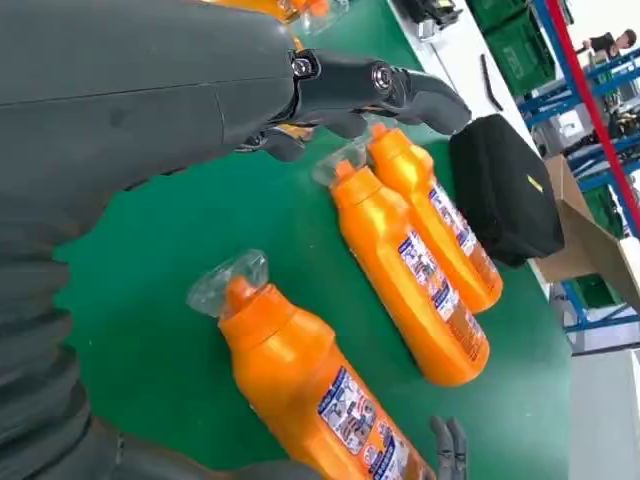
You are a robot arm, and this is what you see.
(1) Taking 20 centimetres as the threshold, is the spot at pixel <242, 287> beyond it from the camera? Answer yes or no.
Solution: yes
(2) I want to know how far the spot at pixel <298, 439> is from the camera. Tell me briefly.
Solution: Approximately 28.6 centimetres.
(3) Estimate depth: the spot at pixel <119, 206>. Tell me briefly.
Solution: Looks like 30.2 centimetres.
(4) In terms of depth, which comes first from the camera: the spot at pixel <316, 335> or the spot at pixel <386, 244>? Tell me briefly.
Solution: Looks like the spot at pixel <316, 335>.
